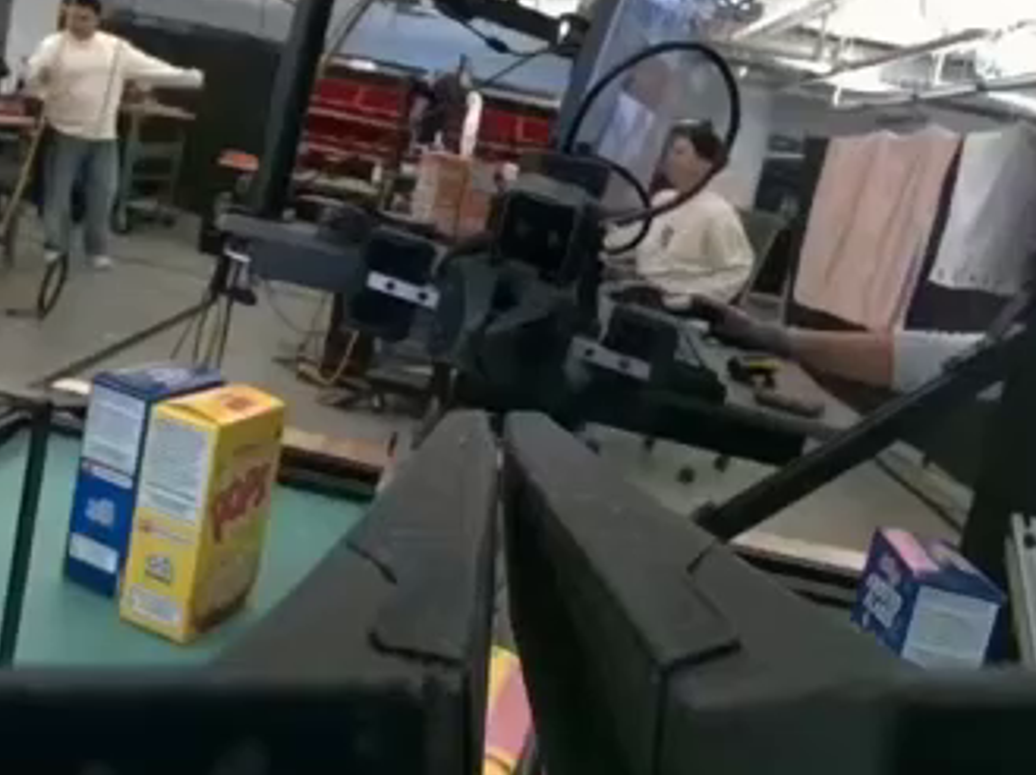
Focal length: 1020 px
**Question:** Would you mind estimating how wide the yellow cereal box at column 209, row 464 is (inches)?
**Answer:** 2.9 in

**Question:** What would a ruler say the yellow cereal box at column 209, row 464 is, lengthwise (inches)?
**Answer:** 5.3 in

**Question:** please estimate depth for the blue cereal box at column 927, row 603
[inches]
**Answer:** 19.7 in

